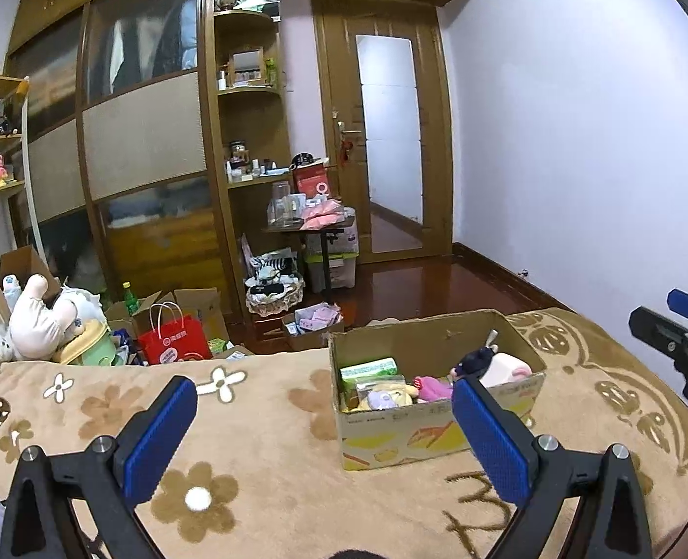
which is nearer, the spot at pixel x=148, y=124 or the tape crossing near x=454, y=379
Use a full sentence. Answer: I can't see the tape crossing here.
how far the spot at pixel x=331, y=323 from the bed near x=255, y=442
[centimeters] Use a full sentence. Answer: As the crow flies, the spot at pixel x=331, y=323 to the bed near x=255, y=442 is 92 centimetres.
